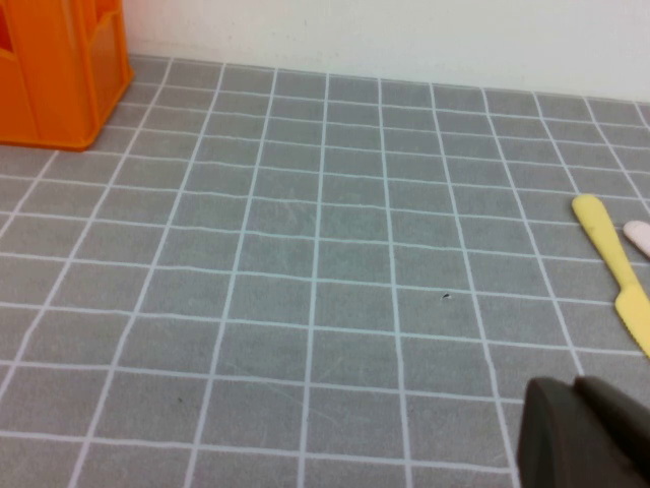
Does the camera see the point at (266, 54) from a shorter distance than the point at (266, 202)? no
the depth at the point at (566, 174)? 0.46 metres
From the camera's point of view, is the point at (80, 311) or the point at (276, 167) farther away? the point at (276, 167)
When you look at this photo, can you tell me which of the two, the point at (187, 169) or the point at (638, 117), is positioned farther away from the camera that took it? the point at (638, 117)
Estimate the real-world distance between the point at (566, 174) and the point at (276, 167). 0.22 metres
How far apart, point to point, are the point at (266, 202) and the point at (187, 169)? 0.06 metres
